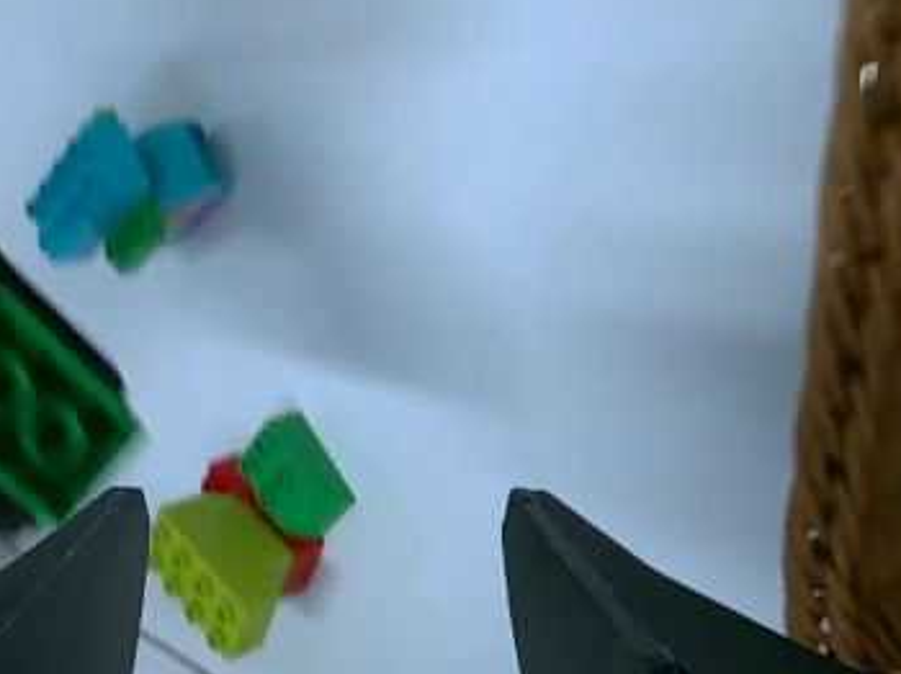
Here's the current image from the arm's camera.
**Question:** Considering only the green brick at (6, 389) and the yellow-green lego at (217, 556), is the green brick at (6, 389) in the background or the foreground?
1. the foreground 2. the background
**Answer:** 1. the foreground

**Question:** Which half of the picture would contain the green brick at (6, 389), left or right, after a flip that keeps the left and right edges where they are?
1. right 2. left
**Answer:** 2. left

**Question:** Sweeping the yellow-green lego at (217, 556) closer to the green brick at (6, 389): fingers go on which side of the yellow-green lego at (217, 556), left or right, in the camera view?
1. left 2. right
**Answer:** 2. right

**Question:** If the lens is focused on the yellow-green lego at (217, 556), should I tell the photographer to turn the focus farther or nearer to sharpen the green brick at (6, 389)?
1. farther 2. nearer
**Answer:** 2. nearer

